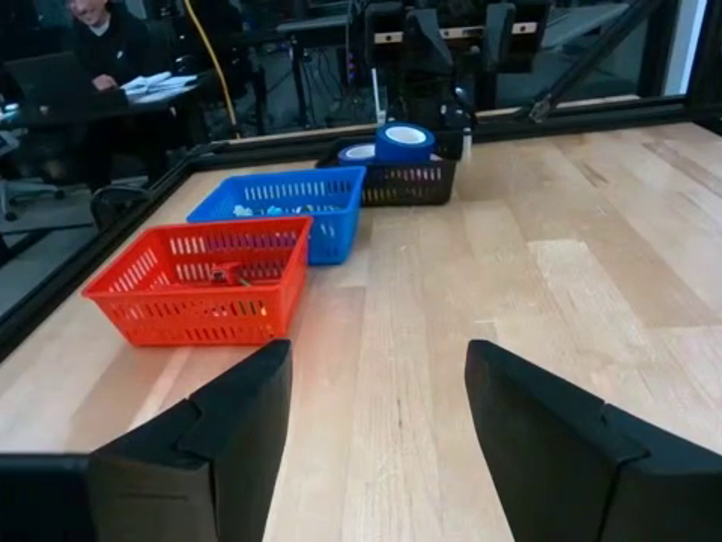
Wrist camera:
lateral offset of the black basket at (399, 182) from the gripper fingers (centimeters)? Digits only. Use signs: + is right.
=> +6.0
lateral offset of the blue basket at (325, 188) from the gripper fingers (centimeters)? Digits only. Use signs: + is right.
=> -1.9
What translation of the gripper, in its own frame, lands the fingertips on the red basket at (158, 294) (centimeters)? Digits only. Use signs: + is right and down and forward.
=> -13.1, +7.1, +21.4
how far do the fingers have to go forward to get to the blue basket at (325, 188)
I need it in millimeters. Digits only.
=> 413
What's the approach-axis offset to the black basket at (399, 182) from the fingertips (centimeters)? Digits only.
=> 42.6
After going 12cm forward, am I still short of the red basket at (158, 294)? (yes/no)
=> yes
